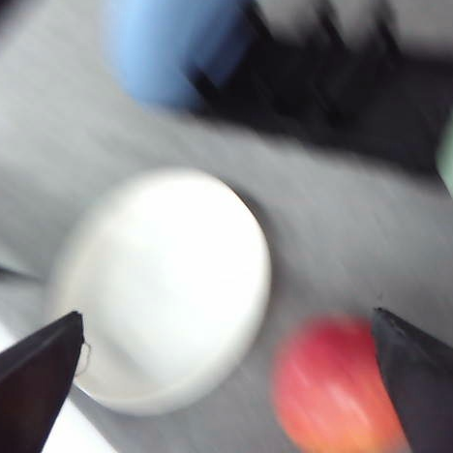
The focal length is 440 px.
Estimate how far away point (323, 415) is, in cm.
23.2
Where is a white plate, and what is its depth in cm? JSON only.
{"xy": [165, 268], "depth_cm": 38.5}
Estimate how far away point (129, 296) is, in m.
0.387
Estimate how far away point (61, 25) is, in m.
0.651
